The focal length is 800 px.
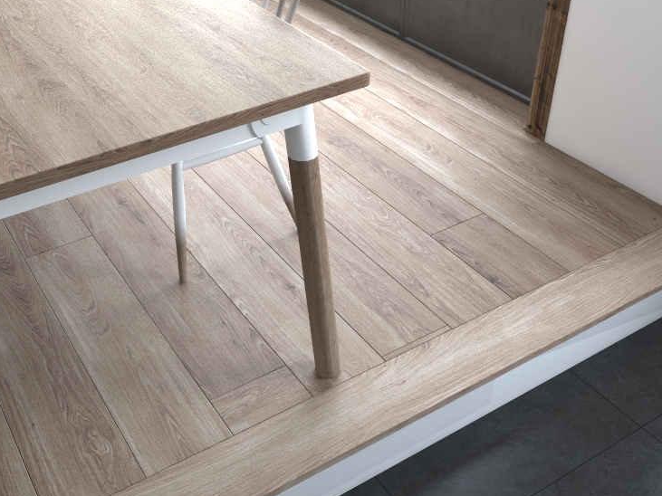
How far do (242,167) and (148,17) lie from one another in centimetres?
98

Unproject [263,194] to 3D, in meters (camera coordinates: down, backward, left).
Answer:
(-0.17, -2.44, 0.21)

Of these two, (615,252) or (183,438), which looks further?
(615,252)

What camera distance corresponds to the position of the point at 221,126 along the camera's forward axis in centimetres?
127

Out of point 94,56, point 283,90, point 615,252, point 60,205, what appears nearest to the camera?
point 283,90

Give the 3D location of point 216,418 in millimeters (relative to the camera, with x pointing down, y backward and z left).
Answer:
(370, -1739, 247)

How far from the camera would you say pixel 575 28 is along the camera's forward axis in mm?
2436

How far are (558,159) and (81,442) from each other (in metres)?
1.71

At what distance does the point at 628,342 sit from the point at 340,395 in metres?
0.83

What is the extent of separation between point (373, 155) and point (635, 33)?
84 centimetres

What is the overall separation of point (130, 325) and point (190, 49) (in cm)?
78

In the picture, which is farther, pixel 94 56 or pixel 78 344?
pixel 78 344

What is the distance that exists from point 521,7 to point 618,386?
1.39 meters

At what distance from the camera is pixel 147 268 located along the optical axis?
2145 mm

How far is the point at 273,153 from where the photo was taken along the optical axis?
6.89 ft

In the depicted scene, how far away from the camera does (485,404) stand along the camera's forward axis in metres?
1.92

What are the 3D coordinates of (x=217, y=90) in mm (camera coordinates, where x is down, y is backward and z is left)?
(-269, -1341, 193)

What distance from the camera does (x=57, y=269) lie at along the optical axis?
2137 mm

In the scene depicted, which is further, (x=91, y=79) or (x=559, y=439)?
(x=559, y=439)

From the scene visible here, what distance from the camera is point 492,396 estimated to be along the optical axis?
1.92 m

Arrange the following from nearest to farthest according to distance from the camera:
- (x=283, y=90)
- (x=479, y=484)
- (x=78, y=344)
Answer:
(x=283, y=90) → (x=479, y=484) → (x=78, y=344)

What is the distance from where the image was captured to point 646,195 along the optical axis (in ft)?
8.01

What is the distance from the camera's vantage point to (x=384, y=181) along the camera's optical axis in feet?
8.21
